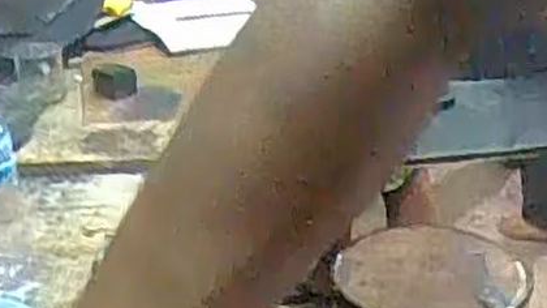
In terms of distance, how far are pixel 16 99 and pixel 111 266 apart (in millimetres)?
1292

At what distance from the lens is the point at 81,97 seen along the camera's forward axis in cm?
144.7

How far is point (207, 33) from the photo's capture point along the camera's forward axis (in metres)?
1.818

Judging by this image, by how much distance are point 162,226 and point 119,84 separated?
4.082ft

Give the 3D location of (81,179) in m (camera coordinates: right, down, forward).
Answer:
(-0.244, 0.032, 1.177)

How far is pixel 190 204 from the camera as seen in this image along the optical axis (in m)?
0.267

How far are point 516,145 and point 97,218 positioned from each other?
0.503 meters

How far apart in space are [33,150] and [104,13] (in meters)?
0.678

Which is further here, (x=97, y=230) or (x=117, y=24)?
(x=117, y=24)

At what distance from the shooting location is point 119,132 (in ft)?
4.178

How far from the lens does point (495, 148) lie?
1115 mm

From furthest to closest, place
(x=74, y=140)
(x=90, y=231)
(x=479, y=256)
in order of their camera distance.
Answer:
(x=479, y=256) > (x=74, y=140) > (x=90, y=231)

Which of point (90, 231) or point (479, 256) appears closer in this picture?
point (90, 231)

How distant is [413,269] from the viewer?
1.758 metres

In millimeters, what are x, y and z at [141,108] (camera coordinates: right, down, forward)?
(-206, -70, 1442)

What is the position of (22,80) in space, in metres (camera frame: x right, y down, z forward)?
(-0.403, -0.118, 1.484)

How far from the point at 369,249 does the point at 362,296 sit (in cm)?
8.8

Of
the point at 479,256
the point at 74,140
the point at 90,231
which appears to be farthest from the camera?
the point at 479,256

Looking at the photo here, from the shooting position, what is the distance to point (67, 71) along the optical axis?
4.837ft

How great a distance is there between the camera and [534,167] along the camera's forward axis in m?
1.185

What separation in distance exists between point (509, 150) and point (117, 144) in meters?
0.511

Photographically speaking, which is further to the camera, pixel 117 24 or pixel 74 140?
pixel 117 24

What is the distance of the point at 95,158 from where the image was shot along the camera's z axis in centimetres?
121.4
